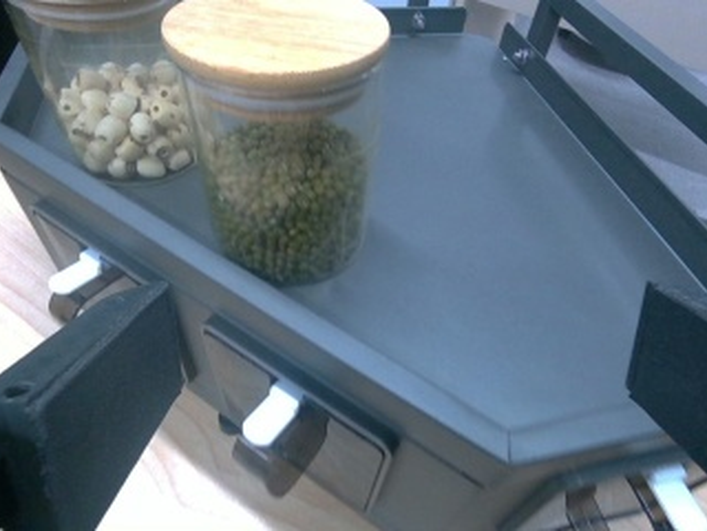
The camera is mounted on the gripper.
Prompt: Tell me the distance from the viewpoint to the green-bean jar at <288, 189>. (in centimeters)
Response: about 15.0 cm

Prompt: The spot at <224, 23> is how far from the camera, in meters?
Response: about 0.139 m

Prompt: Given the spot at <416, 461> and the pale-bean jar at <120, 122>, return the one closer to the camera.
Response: the spot at <416, 461>

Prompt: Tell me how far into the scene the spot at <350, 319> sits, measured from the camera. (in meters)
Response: about 0.172 m

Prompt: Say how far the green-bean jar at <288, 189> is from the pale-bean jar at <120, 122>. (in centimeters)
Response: about 9.3 cm

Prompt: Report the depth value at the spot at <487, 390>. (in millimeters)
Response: about 157 mm

